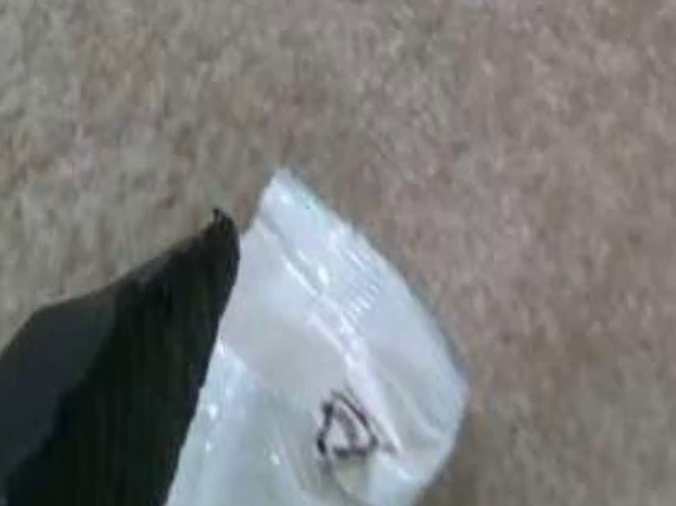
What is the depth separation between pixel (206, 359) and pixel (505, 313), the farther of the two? 0.061 metres
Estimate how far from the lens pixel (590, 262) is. 0.183 metres
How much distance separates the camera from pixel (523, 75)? 0.201 metres
